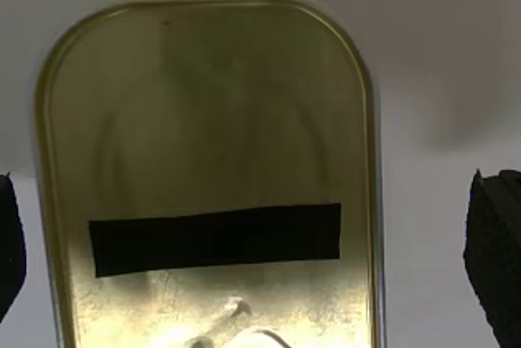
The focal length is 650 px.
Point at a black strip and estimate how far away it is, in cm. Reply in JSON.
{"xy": [302, 233], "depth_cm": 11.3}
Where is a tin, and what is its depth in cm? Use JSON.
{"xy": [208, 136], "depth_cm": 10.9}
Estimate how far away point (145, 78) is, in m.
0.107
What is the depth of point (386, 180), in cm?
16.0
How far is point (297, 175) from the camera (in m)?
0.111
